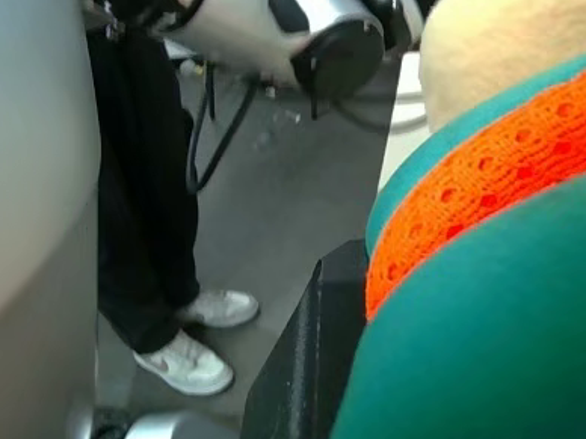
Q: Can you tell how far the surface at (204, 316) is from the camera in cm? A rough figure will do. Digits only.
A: 130
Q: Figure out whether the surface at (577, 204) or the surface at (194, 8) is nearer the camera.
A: surface at (577, 204)
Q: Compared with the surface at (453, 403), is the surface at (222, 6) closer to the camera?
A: No.
